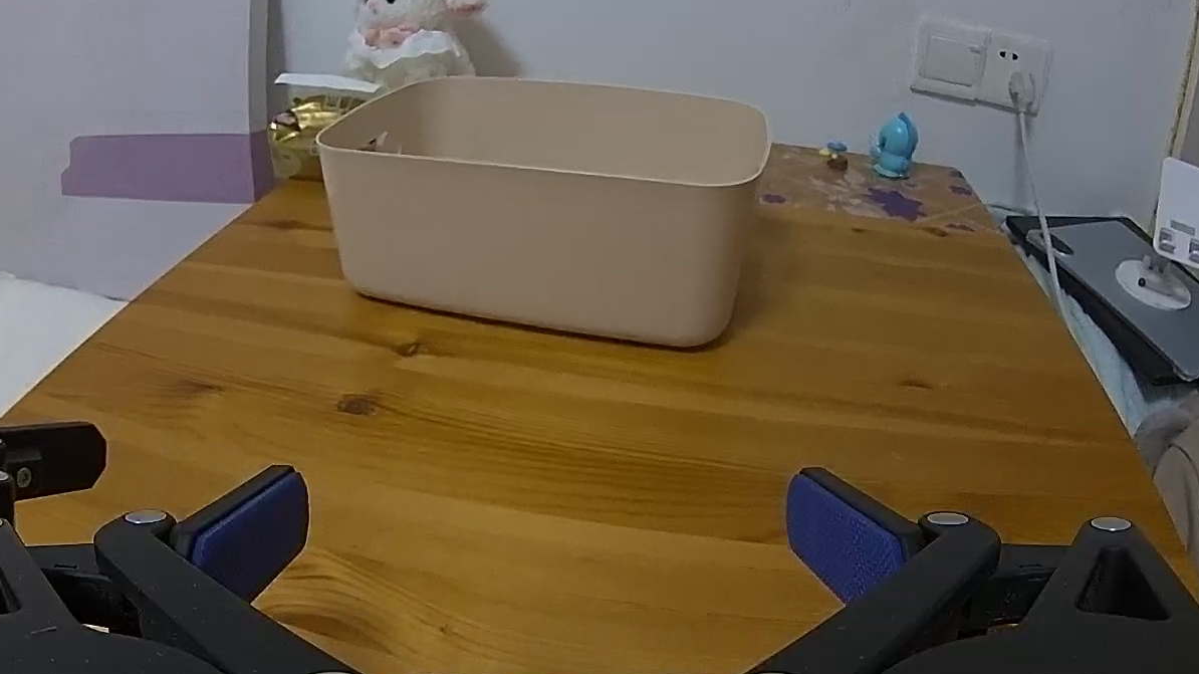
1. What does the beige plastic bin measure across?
10.7 inches.
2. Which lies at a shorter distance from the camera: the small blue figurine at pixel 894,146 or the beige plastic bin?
The beige plastic bin.
